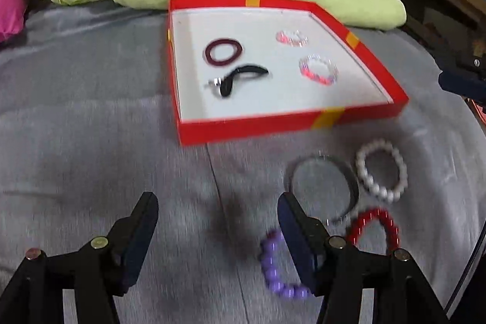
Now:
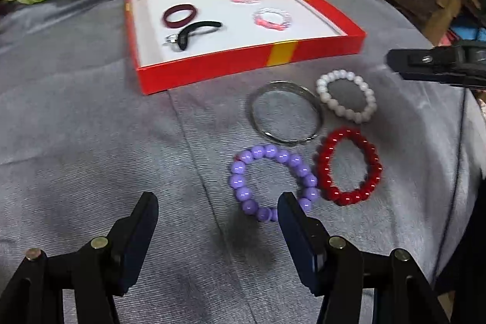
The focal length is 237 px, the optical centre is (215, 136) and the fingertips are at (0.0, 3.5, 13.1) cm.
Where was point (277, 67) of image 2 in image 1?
[320, 130]
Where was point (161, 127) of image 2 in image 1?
[197, 189]
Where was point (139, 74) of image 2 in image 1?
[181, 128]
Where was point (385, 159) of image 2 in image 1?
[405, 241]
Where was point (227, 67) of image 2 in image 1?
[272, 128]
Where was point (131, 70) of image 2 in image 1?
[168, 112]
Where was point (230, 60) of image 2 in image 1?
[276, 123]
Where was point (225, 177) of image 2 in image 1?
[256, 254]
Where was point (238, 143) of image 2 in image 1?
[272, 218]
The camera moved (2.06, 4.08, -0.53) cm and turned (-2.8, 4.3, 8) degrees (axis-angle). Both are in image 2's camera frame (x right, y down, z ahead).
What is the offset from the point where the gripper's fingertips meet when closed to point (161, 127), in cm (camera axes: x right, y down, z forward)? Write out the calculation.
Match in image 1: (197, 189)
Lens distortion: small
With the camera's turn undone = (197, 189) rotated by (2.8, -4.3, -8) degrees = (186, 181)
Parallax in y = 181 - 127 = 54 px
Pixels from centre = 181 - 136 = 45 px
Depth = (focal length × move down - pixels from centre × move ahead) / parallax = (237 × 4.08 - 45 × (-0.53)) / 54 = (966.96 - (-23.85)) / 54 = 990.81 / 54 = 18.3 cm
Right of the camera = (x - centre x) × depth / focal length = (161 - 215) × 18.3 / 237 = -4.2 cm
Down from the camera = (y - centre y) × depth / focal length = (127 - 136) × 18.3 / 237 = -0.7 cm
From the fingertips = (right, down, depth) - fingertips = (-4.2, -0.7, 18.3) - (0.0, 3.5, 13.1) = (-4.2, -4.2, 5.2) cm
Between the fingers? no
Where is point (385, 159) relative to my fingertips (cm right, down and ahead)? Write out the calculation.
Match in image 1: (405, 241)
Lens distortion: too large to triangulate
Estimated depth ≈ 16.4 cm
Right of the camera ≈ 14.6 cm
Down from the camera ≈ 2.0 cm
From the fingertips = (right, down, depth) - fingertips = (14.6, 2.0, 16.4) - (0.0, 3.5, 13.1) = (14.6, -1.5, 3.3) cm
Between the fingers? no
